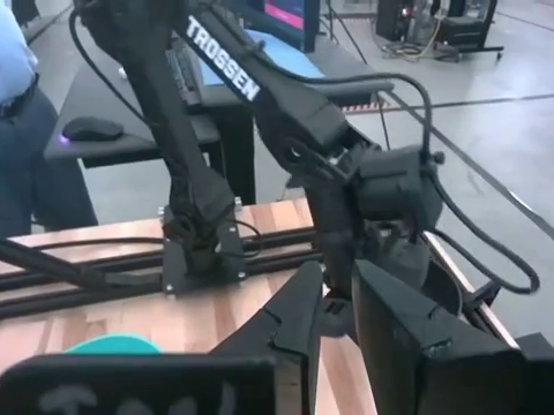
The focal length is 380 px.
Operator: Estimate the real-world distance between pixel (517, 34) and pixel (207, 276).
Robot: About 230.7 inches.
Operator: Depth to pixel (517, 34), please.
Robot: About 187.7 inches.
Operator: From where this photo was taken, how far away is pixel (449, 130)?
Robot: About 110.5 inches.
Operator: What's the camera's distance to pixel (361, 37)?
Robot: About 182.4 inches.
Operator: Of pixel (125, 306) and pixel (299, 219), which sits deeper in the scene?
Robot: Pixel (299, 219).
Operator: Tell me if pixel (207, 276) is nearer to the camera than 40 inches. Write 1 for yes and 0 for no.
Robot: 1
